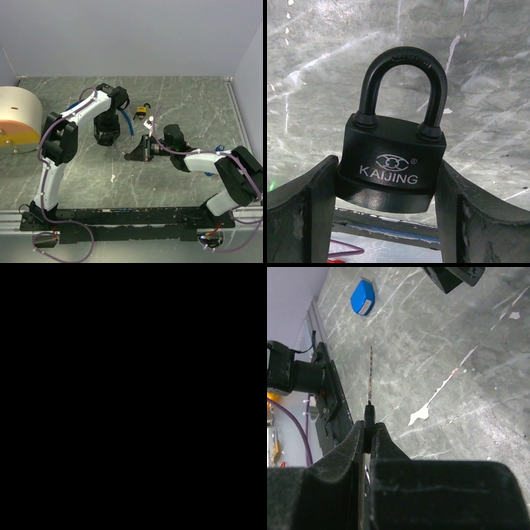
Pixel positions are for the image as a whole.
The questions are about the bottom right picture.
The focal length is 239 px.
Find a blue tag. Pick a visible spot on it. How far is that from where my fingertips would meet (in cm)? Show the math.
Where the fingertips would meet: pixel (372, 427), depth ≈ 14.9 cm
Blue tag: pixel (363, 297), depth ≈ 37.6 cm
Ahead = object depth − fingertip depth = 37.6 − 14.9 = 22.7 cm
Right of the fingertips ≈ -2.3 cm
Down from the fingertips ≈ -17.7 cm
Distance = √(ahead² + right² + down²) = √(22.7² + (-2.3)² + (-17.7)²) = 28.9 cm
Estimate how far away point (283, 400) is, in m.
0.800
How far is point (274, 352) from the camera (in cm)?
41.1
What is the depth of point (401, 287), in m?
0.329
